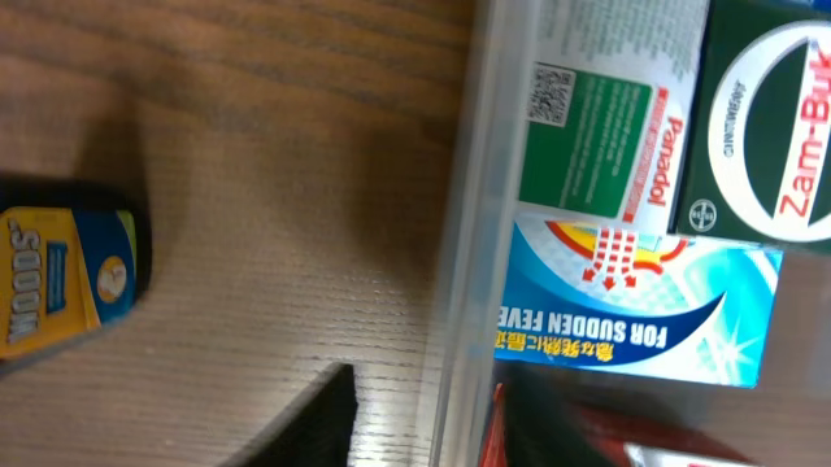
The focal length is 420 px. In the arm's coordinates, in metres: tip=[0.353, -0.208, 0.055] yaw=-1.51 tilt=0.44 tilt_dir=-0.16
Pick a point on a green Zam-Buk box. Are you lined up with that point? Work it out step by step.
Green Zam-Buk box: at (757, 190)
Going straight down, the gripper lands at: (399, 318)
Error right in the image ≈ 0.089 m
Error up in the image ≈ 0.046 m
Image right, in the arm's axes = (cos(yaw), sin(yaw)) = (cos(-1.51), sin(-1.51)) = (0.061, -0.998)
Image up, in the arm's axes = (-sin(yaw), cos(yaw)) = (0.998, 0.061)
Move = error right × image right + error up × image up = 0.089 × (0.061, -0.998) + 0.046 × (0.998, 0.061) = (0.051, -0.086) m
New position = tip + move = (0.353, -0.208) + (0.051, -0.086) = (0.404, -0.294) m
Length of the move = √(0.051² + (-0.086)²) = 0.100 m
Lined up (within 0.02 m)? 0.100 ≥ 0.02, so no
